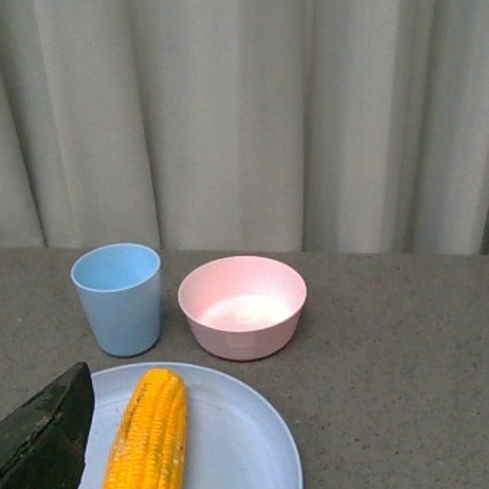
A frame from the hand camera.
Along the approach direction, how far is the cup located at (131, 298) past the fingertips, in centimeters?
32.3 cm.
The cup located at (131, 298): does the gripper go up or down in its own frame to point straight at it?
Down.
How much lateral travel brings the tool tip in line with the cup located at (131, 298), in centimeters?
Left by 12.7 cm.
